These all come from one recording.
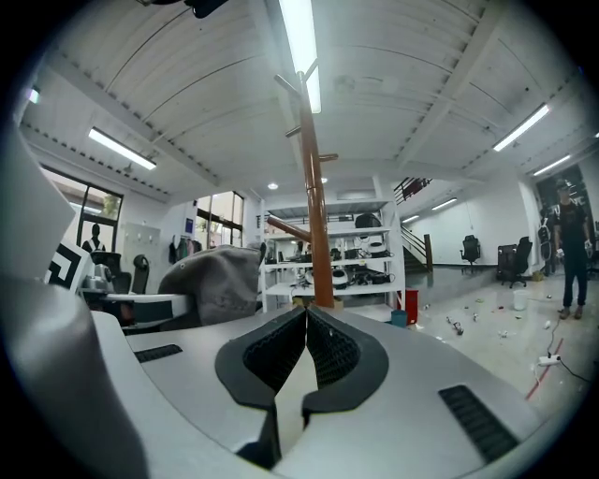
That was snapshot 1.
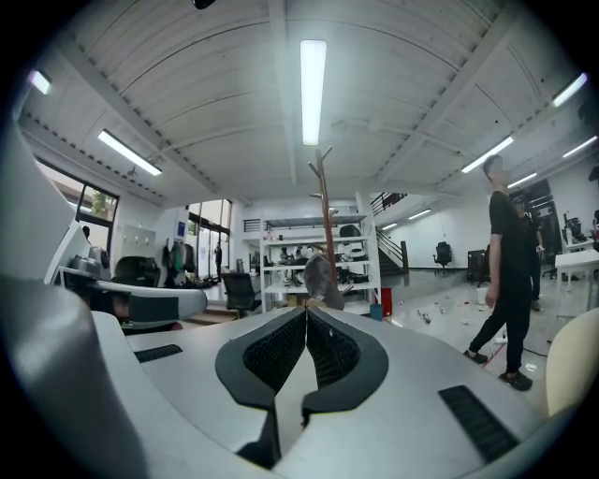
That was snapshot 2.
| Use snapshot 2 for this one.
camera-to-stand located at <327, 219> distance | 64 centimeters |
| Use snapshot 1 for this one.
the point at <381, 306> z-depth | 205 centimeters |
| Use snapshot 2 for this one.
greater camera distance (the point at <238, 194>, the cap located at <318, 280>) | The point at <238, 194> |
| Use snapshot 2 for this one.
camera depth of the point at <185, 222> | 393 centimeters |
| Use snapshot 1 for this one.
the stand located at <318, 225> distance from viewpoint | 24 centimeters |
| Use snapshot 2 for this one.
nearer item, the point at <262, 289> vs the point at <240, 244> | The point at <262, 289> |
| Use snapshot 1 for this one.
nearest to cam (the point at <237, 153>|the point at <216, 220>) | The point at <237, 153> |
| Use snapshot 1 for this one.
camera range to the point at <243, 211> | 757 centimeters |
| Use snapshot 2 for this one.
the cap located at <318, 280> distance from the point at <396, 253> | 593 centimeters |
